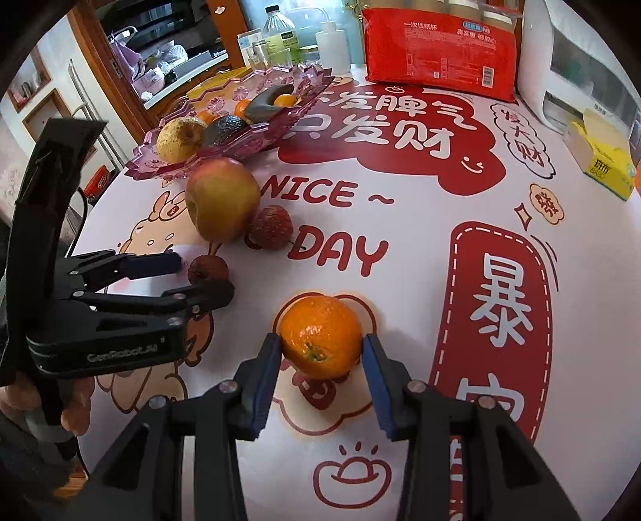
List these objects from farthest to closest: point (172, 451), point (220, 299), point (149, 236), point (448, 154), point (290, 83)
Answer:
point (290, 83) → point (149, 236) → point (448, 154) → point (220, 299) → point (172, 451)

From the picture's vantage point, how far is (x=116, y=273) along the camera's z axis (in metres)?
0.138

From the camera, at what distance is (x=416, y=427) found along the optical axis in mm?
61

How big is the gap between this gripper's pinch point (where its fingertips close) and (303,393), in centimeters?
3.8

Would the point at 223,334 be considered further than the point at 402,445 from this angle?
Yes

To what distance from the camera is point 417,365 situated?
0.133 meters

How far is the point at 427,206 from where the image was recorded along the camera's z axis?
184 mm

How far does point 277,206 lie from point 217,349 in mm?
113

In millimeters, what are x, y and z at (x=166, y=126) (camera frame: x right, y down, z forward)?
(-188, -181, 211)

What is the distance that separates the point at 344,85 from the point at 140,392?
1.709 ft

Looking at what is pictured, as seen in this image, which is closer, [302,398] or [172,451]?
[172,451]

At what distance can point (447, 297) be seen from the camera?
148 millimetres

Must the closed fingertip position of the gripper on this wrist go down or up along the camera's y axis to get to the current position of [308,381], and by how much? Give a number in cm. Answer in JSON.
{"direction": "down", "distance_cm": 2.8}

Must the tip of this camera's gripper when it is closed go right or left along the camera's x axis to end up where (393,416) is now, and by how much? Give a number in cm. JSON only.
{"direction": "right", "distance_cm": 2.2}

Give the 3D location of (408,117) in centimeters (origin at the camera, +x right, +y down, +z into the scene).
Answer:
(11.4, -20.8, 25.8)

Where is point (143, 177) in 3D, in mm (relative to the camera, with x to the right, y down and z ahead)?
(-169, -93, 173)

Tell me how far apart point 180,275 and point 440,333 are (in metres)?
0.214

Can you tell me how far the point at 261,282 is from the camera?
17.8 centimetres

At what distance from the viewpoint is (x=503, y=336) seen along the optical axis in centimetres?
12.7

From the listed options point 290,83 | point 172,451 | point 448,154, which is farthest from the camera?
point 290,83

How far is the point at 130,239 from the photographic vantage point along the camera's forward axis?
0.804 feet

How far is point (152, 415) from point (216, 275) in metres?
0.119

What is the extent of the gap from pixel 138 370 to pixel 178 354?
12.3cm

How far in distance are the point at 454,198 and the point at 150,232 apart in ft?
1.068

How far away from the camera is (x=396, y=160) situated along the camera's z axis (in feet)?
0.710

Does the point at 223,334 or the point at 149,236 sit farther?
the point at 149,236

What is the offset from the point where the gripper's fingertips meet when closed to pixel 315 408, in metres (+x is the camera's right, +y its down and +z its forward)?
(-0.005, 0.042, 0.002)
